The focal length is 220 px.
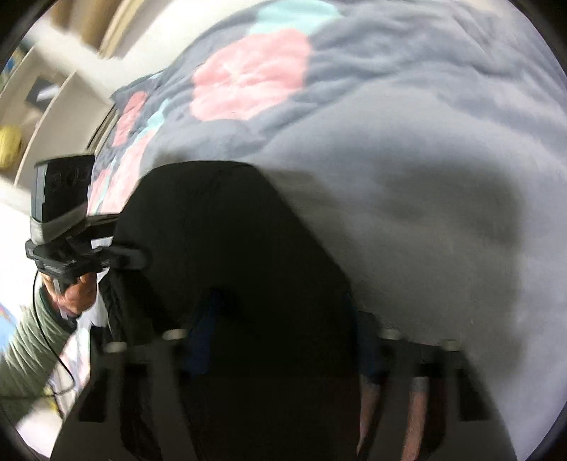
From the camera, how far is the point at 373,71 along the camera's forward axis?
0.126 meters

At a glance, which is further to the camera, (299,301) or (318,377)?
(299,301)

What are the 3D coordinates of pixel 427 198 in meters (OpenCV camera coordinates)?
(0.078, -0.020, 0.097)

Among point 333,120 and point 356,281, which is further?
point 333,120

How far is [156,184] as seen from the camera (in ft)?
0.532

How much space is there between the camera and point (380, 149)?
116 millimetres

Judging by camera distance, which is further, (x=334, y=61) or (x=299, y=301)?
(x=334, y=61)

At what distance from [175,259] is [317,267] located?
0.092 meters

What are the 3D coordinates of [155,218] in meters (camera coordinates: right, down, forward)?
(-0.099, -0.013, 0.150)

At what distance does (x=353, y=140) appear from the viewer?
0.127m

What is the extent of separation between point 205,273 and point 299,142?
0.113 meters

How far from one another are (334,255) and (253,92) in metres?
0.194

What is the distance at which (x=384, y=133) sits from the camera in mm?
115

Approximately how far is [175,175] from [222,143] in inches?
2.60

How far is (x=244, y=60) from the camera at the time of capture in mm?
217

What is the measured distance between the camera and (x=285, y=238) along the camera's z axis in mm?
127

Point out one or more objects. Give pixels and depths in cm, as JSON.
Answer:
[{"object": "bedspread", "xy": [425, 177], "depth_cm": 9.9}]

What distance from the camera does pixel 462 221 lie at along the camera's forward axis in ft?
0.275
